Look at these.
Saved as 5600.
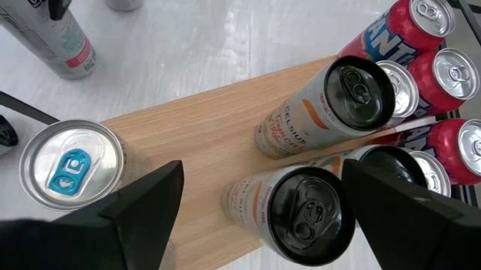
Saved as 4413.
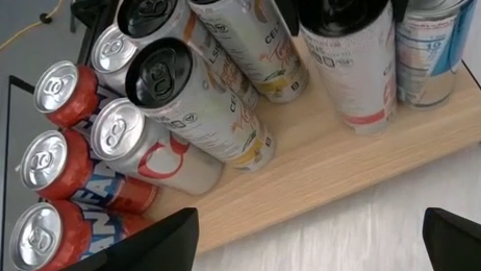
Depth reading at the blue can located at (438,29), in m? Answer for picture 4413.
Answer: I'd estimate 0.214 meters.
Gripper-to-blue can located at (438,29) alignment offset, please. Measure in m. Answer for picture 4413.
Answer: Needs 0.093 meters right and 0.062 meters up to point at the blue can located at (438,29).
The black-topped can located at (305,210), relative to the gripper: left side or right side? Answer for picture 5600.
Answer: Right, I think.
